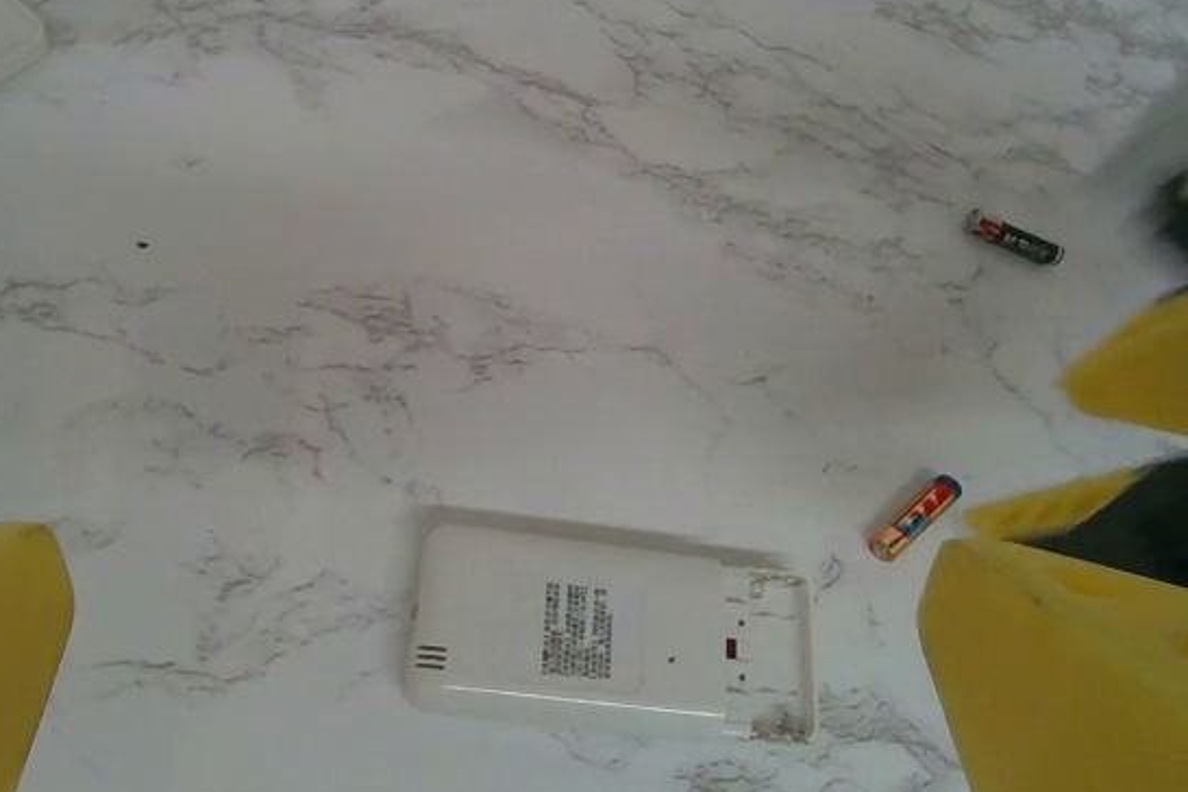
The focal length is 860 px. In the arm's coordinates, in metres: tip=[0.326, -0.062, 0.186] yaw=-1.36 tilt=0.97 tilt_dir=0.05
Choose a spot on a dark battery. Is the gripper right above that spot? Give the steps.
Dark battery: pixel (982, 227)
Spot straight below the gripper: (362, 656)
Offset right in the image ≈ 0.248 m
Offset up in the image ≈ 0.173 m
Image right, in the arm's axes = (cos(yaw), sin(yaw)) = (cos(-1.36), sin(-1.36)) = (0.209, -0.978)
Image up, in the arm's axes = (-sin(yaw), cos(yaw)) = (0.978, 0.209)
Move = offset right × image right + offset up × image up = 0.248 × (0.209, -0.978) + 0.173 × (0.978, 0.209) = (0.221, -0.206) m
New position = tip + move = (0.326, -0.062) + (0.221, -0.206) = (0.547, -0.268) m
Length of the move = √(0.221² + (-0.206)²) = 0.302 m
Lined up (within 0.02 m)? 0.302 ≥ 0.02, so no
